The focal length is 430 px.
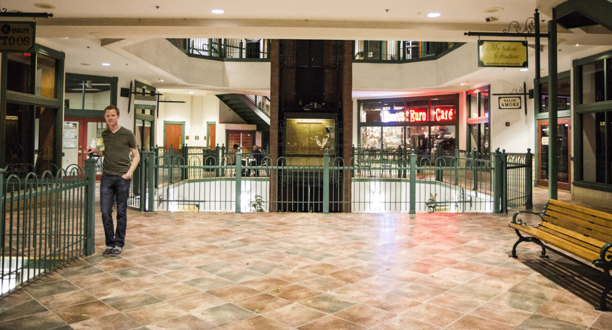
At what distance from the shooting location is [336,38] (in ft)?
32.0

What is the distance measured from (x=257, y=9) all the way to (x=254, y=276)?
17.6ft

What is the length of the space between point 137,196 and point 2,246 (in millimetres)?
6696

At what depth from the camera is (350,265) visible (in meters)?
5.26

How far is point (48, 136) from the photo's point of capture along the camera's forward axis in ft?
38.7

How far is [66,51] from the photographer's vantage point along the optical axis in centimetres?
1180

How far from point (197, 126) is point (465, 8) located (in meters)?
18.6

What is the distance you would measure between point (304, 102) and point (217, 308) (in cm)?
1038

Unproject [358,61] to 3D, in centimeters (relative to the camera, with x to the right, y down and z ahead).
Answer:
(236, -463, 1909)

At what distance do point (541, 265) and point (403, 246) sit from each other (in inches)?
70.1

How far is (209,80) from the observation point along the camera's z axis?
18094mm

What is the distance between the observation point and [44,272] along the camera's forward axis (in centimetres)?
477

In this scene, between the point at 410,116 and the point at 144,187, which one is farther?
the point at 410,116

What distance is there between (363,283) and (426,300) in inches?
29.1

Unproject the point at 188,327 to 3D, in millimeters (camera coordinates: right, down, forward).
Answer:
(-952, 1309, 3453)

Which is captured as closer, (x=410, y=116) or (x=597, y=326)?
(x=597, y=326)

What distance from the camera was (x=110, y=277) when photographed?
15.4ft

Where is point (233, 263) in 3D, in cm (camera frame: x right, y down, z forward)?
(-90, 123, 531)

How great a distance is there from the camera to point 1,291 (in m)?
4.04

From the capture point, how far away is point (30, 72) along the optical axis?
10.7 meters

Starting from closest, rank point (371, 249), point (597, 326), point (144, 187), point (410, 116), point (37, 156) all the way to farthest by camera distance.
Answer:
point (597, 326)
point (371, 249)
point (144, 187)
point (37, 156)
point (410, 116)

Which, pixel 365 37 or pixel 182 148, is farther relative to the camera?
pixel 182 148

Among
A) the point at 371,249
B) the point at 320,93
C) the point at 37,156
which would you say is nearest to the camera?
the point at 371,249
